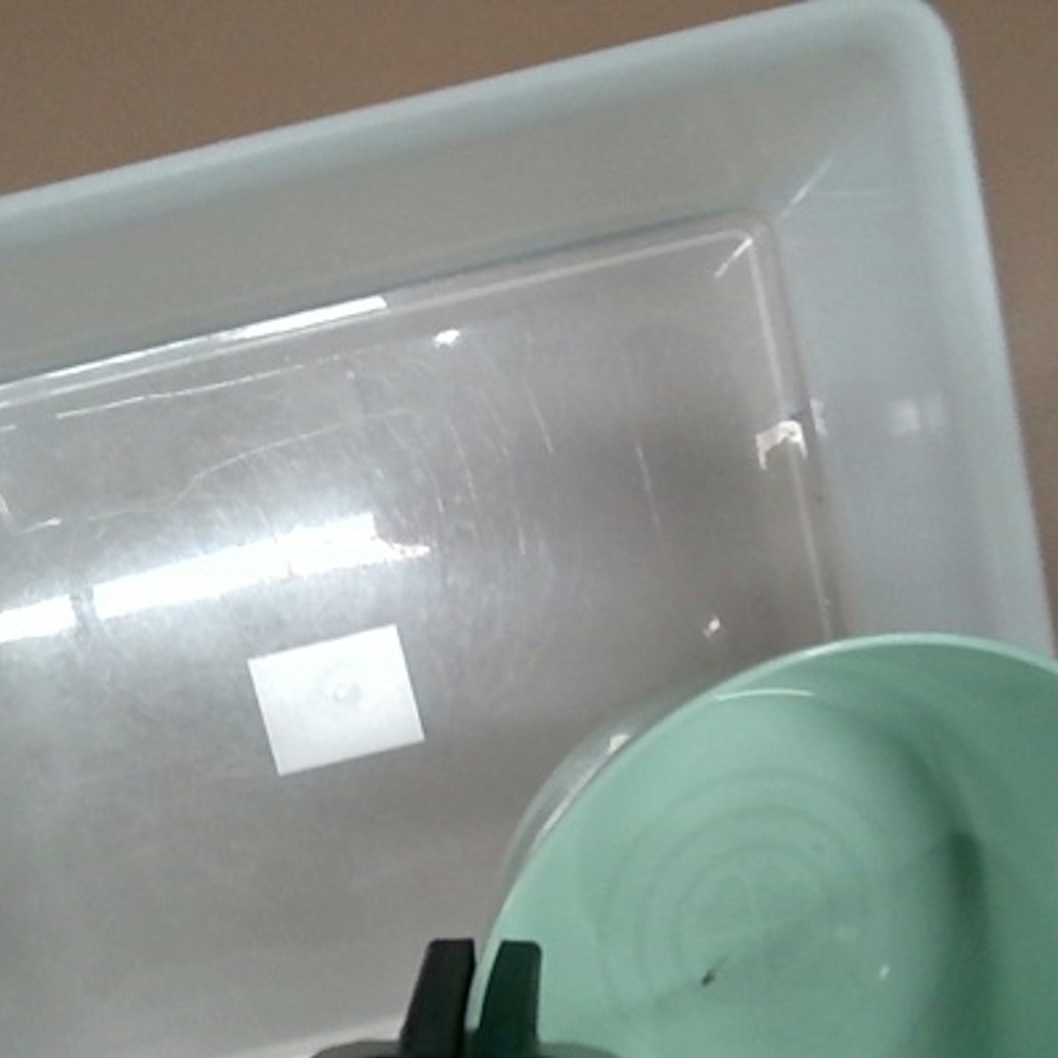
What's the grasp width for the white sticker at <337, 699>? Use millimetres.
44mm
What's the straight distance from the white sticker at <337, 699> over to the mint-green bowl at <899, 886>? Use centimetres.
17.4cm
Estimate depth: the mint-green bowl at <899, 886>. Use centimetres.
19.2cm
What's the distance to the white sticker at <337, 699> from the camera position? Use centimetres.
30.7cm
